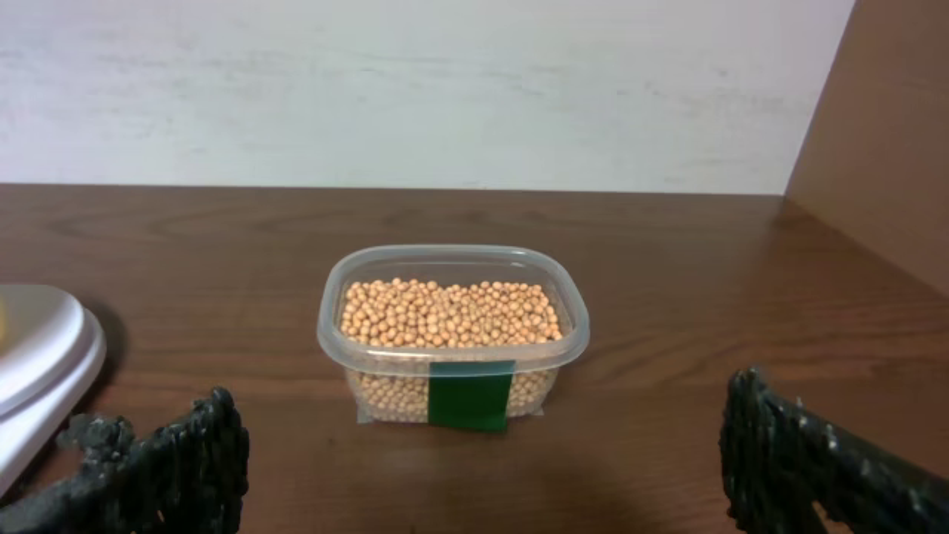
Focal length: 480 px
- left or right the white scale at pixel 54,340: left
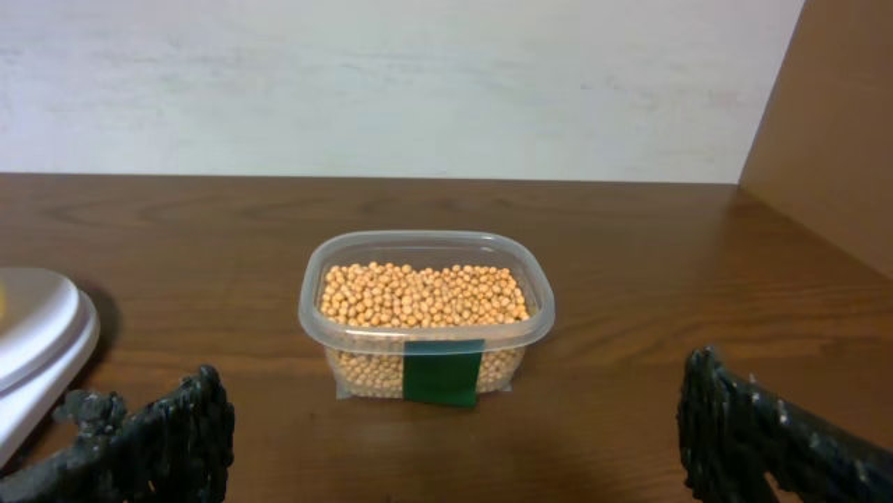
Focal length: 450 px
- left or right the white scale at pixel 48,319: left
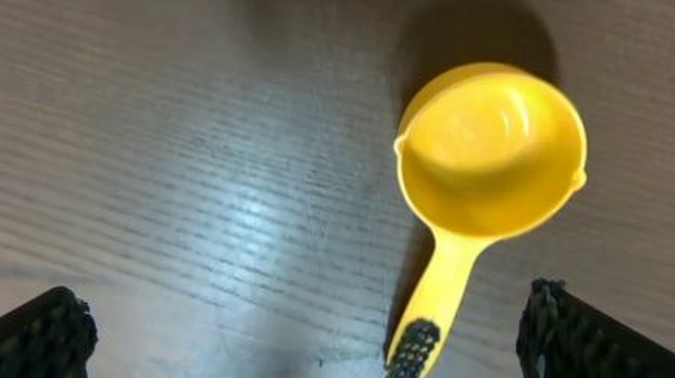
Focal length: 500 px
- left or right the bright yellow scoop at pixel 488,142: right
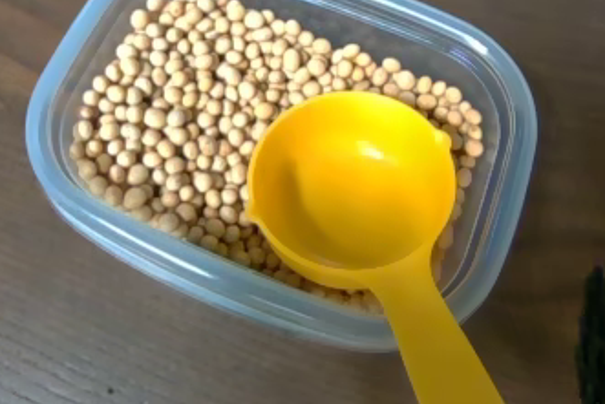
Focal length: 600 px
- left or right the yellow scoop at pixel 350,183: right
